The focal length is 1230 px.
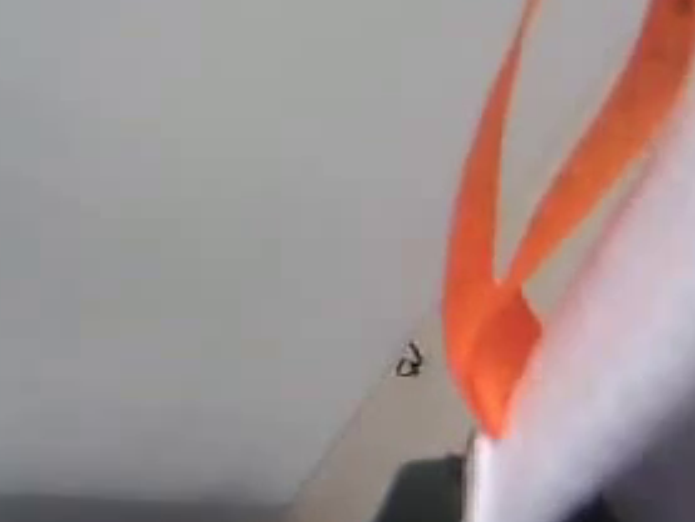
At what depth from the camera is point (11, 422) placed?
82.0 centimetres

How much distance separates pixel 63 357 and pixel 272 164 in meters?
0.189

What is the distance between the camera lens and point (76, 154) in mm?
651

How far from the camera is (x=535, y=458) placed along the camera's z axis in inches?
3.93

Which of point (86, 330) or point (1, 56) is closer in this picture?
point (1, 56)

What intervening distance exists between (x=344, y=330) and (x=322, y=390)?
6.9 centimetres

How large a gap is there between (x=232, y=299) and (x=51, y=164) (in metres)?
0.180

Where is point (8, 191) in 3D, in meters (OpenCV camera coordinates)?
(-0.172, -0.036, 0.657)

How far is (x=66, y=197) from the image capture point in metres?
0.674

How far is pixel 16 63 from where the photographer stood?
0.594m

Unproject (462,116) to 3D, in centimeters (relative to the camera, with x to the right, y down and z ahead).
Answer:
(6.9, -8.7, 73.6)

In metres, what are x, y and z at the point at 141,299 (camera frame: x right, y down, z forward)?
(-0.123, 0.023, 0.765)

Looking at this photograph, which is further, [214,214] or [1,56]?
[214,214]

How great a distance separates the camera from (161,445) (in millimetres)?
903

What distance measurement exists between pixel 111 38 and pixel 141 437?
36.8cm

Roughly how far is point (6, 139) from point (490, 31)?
0.261 m

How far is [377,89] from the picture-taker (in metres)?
0.688

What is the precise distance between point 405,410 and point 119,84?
0.400m

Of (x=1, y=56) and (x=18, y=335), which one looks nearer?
(x=1, y=56)

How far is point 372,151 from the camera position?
2.398ft

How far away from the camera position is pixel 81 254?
28.15 inches
